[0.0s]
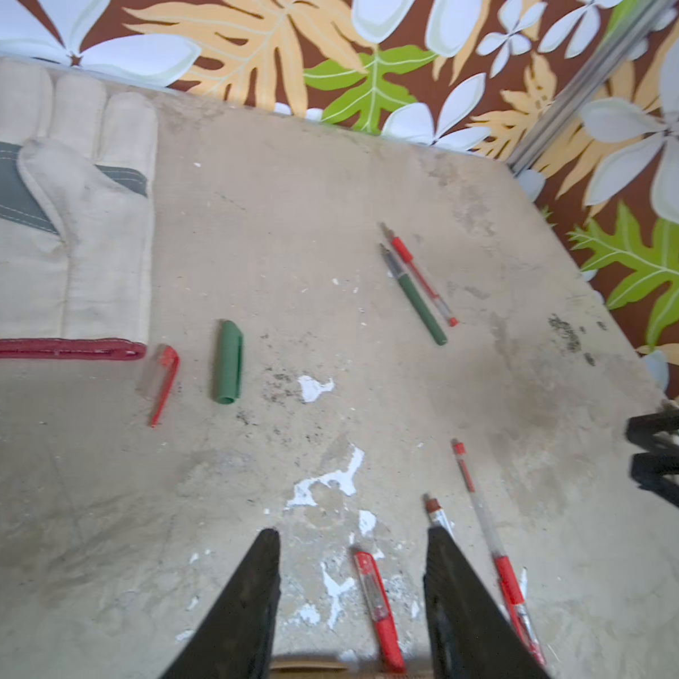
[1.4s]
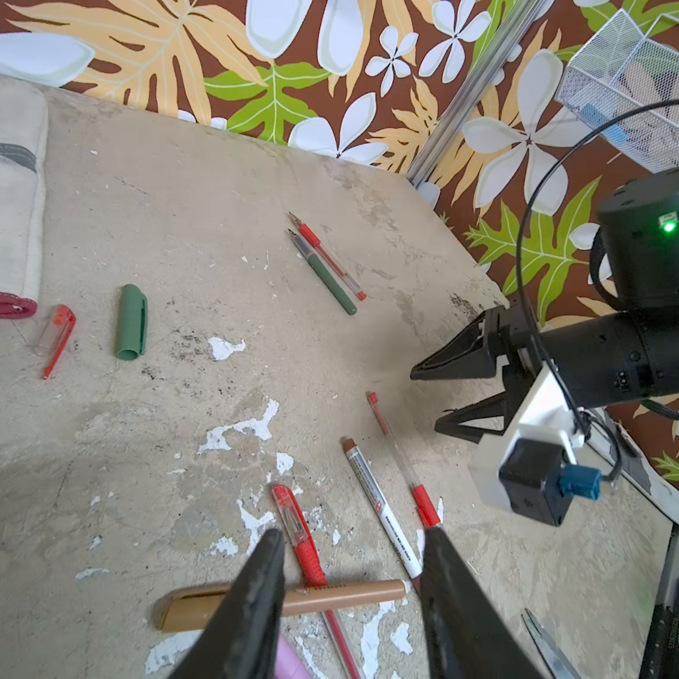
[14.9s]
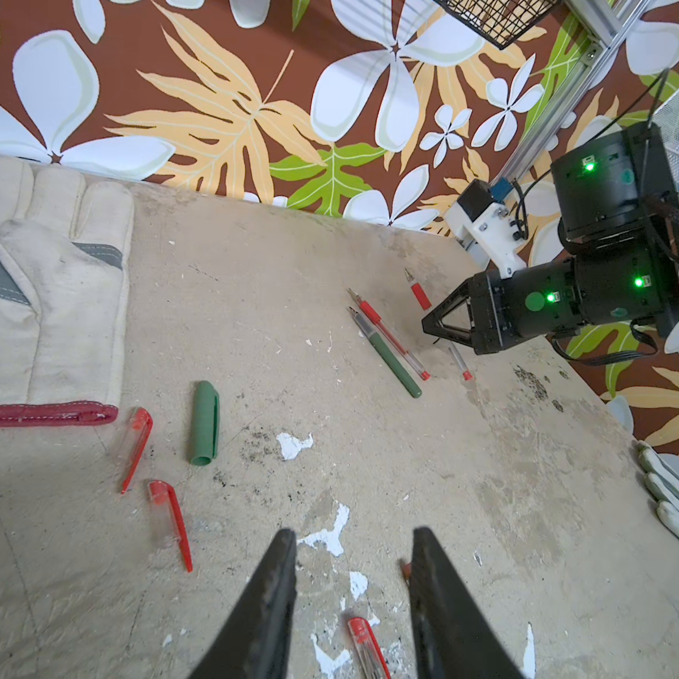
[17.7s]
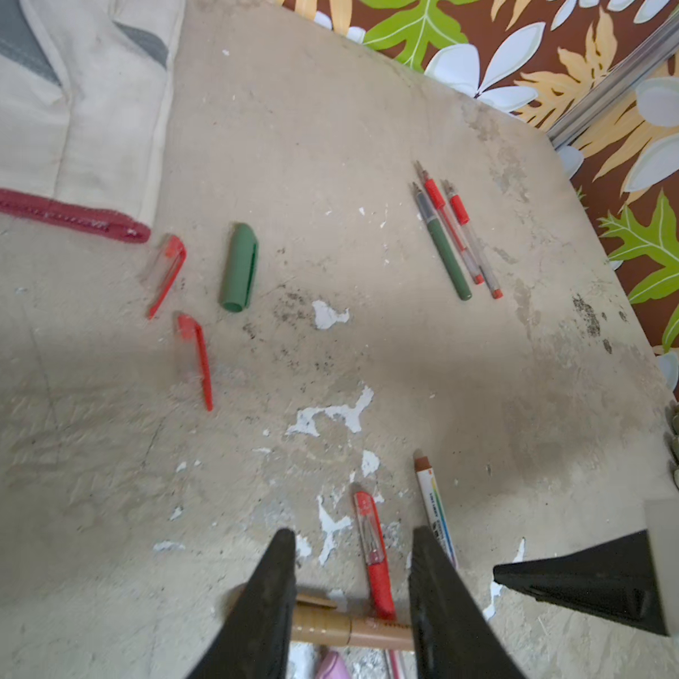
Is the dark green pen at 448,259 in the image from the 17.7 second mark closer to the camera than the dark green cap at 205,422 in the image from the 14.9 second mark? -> No
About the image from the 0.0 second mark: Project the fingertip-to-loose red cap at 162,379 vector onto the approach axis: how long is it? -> 0.147 m
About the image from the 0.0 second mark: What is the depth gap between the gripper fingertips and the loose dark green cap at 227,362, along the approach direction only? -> 0.165 m
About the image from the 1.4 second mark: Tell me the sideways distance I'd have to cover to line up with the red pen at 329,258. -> Left 0.029 m
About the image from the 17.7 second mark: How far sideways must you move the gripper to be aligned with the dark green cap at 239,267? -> Left 0.070 m
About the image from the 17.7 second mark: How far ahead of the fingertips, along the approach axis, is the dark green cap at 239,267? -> 0.164 m
